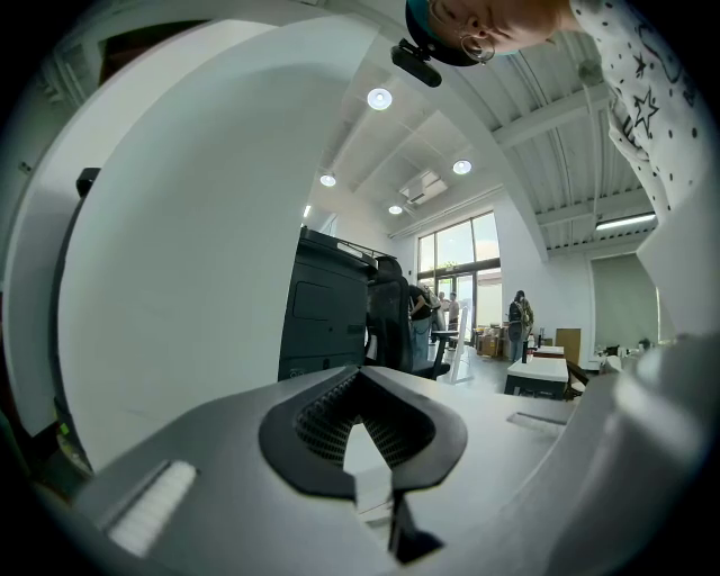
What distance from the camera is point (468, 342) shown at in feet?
13.23

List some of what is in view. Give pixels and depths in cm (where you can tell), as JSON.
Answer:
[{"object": "white wall", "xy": [192, 226]}, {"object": "black cabinet", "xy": [327, 321], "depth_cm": 60.9}]

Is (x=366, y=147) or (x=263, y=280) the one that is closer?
(x=263, y=280)

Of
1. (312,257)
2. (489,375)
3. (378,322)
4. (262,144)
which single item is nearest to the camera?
(262,144)

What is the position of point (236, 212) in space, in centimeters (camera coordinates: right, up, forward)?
(-8.9, 5.2, 10.2)

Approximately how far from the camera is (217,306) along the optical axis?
93 millimetres

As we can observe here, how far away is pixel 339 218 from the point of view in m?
5.80

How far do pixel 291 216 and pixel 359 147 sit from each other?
5624 millimetres

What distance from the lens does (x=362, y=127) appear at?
3499mm

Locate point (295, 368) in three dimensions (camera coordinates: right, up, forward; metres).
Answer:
(-0.214, -0.280, 0.509)

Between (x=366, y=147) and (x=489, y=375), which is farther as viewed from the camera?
(x=366, y=147)

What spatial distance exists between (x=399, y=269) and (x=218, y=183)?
983 millimetres

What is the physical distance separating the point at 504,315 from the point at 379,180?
547.7 cm

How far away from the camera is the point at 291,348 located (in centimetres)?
50.9

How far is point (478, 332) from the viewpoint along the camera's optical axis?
3.65m

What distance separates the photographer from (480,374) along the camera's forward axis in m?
2.32

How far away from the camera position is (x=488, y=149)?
2682 mm

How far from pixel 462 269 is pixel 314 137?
569.2 cm
